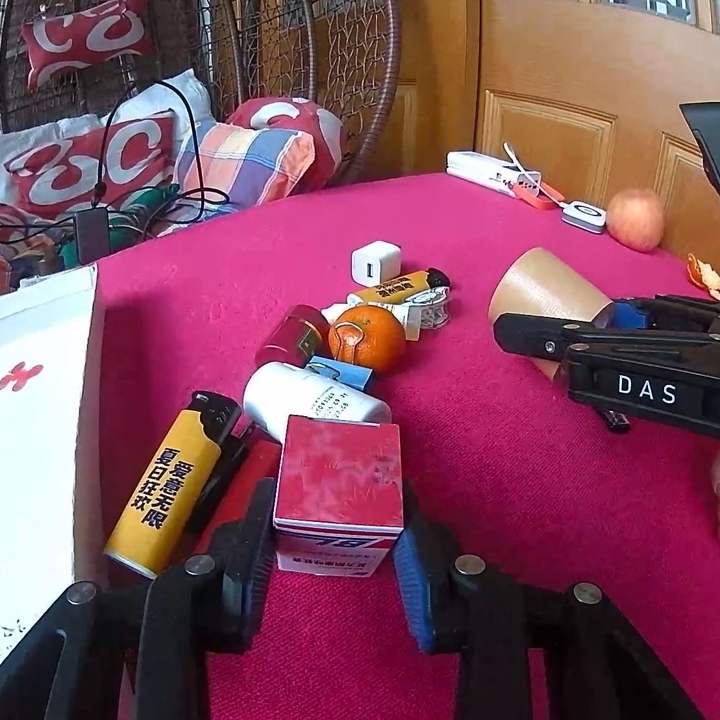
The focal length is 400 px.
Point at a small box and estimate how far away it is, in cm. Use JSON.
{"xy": [377, 262], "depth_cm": 27.2}
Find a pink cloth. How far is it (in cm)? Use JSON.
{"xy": [334, 716], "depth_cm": 10.0}
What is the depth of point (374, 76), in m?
0.494
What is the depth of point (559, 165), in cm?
47.3
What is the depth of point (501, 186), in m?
0.492
